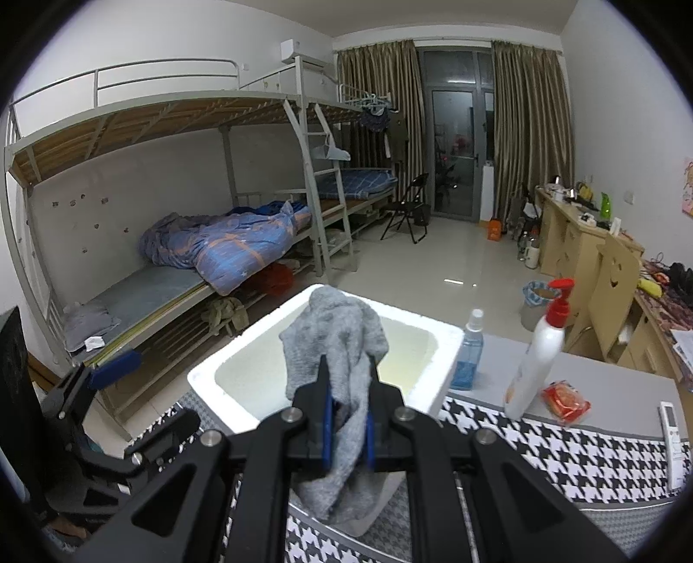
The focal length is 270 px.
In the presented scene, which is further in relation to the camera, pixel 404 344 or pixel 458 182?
pixel 458 182

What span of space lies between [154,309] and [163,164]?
1.366 meters

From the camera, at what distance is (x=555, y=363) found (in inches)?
13.70

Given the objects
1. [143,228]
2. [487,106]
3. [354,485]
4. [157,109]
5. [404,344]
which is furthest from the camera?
[487,106]

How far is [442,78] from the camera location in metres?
2.602

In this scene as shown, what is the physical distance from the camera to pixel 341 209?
6.984 ft

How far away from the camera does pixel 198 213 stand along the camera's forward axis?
2.056 metres

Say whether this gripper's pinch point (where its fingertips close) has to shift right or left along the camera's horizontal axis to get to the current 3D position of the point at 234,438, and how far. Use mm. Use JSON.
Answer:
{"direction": "left", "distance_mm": 37}

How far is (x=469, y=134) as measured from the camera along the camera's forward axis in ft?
9.499

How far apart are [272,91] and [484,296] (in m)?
3.052

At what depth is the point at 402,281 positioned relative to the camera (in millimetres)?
2153

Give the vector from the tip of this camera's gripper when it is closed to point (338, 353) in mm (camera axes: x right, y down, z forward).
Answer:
(-5, -11, -17)

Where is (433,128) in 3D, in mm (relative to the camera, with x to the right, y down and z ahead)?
(1219, -2356, 3079)

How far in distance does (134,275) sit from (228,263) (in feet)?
3.441

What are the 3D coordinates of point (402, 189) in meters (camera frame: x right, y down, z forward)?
(0.792, -1.520, 3.562)

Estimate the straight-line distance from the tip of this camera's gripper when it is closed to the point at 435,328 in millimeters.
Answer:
122

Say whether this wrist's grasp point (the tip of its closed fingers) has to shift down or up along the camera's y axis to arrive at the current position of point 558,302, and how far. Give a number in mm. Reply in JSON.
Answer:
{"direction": "up", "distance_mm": 28}

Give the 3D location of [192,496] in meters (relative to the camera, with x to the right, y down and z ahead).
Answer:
(-0.038, 0.049, 0.042)

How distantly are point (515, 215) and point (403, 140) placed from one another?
177.7 cm

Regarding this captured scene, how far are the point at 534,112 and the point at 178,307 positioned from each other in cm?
414.1

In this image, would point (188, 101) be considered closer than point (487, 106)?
Yes

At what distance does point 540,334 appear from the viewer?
9.30 inches

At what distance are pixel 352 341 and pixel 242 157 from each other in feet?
9.296

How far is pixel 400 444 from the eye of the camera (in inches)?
2.79

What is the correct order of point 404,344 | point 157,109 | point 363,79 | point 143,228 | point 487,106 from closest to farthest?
point 404,344, point 157,109, point 143,228, point 487,106, point 363,79

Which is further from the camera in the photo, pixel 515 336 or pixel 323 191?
pixel 323 191

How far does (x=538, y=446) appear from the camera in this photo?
238mm
